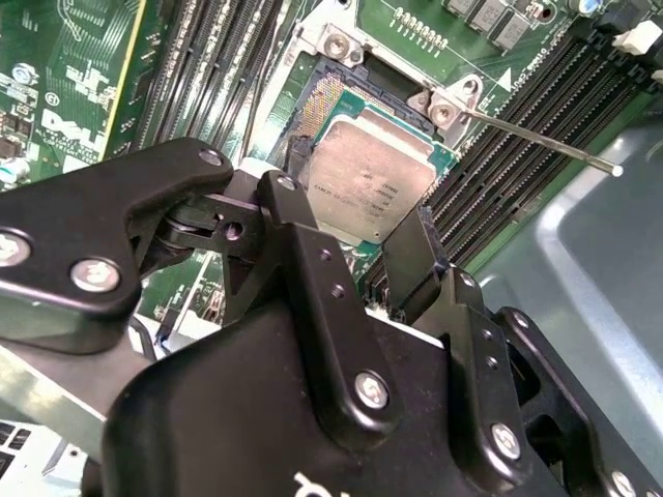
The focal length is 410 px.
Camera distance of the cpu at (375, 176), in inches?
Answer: 5.7
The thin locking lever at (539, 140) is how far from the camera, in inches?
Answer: 4.7
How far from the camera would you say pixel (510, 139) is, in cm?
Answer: 16.4
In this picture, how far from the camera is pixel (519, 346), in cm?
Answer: 11.5
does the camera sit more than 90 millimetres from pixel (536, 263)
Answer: Yes.
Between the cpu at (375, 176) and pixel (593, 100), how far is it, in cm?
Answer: 8.8
